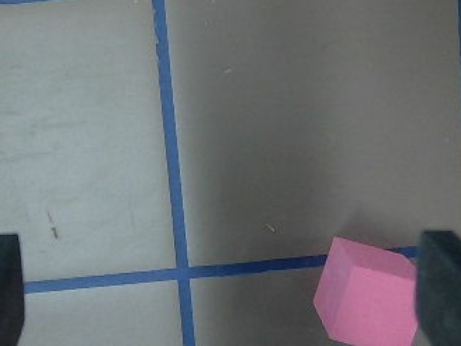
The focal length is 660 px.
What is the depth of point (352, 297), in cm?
47.0
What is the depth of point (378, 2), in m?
0.511
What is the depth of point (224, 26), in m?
0.513
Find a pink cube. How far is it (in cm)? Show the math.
Location: (367, 283)
Edges: (356, 344), (383, 249)
Size in the image = √((383 − 356)² + (344 − 249)²) = 99 px
Real size ≈ 7.4 cm
Distance from the camera = focal length × real size / size in the image = 660 × 7.4 / 99 = 49.3 cm
